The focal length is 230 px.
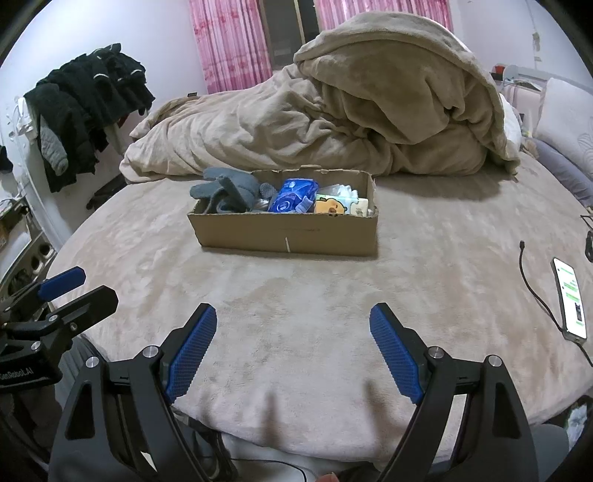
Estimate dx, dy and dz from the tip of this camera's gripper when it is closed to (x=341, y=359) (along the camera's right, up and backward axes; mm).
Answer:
(45, -75, -66)

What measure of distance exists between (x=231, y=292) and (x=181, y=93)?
284.1 centimetres

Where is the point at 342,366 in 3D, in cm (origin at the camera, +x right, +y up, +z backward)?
(4.7, -11.6, -19.0)

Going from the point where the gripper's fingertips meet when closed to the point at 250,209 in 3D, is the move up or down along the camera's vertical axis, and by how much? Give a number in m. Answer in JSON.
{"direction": "up", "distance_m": 0.082}

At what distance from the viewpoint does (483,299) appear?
0.649 feet

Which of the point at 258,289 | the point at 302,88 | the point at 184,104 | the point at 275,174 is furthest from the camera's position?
the point at 184,104

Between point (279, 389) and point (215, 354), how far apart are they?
81 millimetres

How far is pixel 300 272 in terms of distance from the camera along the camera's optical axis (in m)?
0.282

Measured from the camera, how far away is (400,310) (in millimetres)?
219

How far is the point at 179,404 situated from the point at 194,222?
23.7 centimetres

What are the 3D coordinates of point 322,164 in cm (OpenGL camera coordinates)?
(5.9, 16.1, -44.7)

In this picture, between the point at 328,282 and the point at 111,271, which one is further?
the point at 111,271

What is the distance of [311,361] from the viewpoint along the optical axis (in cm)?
19.9

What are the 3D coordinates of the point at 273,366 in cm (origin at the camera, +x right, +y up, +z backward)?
(-2.0, -12.1, -20.0)

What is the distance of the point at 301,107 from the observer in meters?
0.417

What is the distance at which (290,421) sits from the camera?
159 millimetres

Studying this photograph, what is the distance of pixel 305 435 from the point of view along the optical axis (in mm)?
147

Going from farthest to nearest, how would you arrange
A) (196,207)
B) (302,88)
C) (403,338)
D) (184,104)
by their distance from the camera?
1. (184,104)
2. (302,88)
3. (196,207)
4. (403,338)

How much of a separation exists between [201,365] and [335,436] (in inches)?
6.04

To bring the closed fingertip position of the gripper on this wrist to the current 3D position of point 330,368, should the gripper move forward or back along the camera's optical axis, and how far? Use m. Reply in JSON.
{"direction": "forward", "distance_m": 0.061}

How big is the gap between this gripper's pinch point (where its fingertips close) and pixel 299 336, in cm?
10.9

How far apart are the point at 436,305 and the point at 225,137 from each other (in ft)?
1.712

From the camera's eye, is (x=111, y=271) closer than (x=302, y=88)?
Yes

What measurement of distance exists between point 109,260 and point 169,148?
0.377m

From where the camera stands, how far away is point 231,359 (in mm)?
210

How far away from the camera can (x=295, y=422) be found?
0.515 ft
